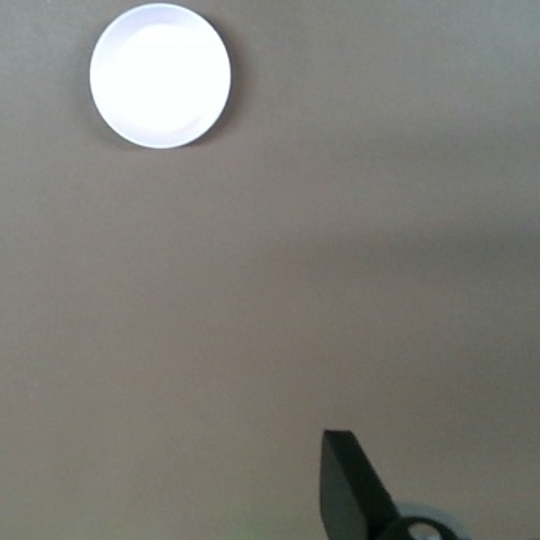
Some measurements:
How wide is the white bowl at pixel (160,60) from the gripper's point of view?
approx. 0.121 metres
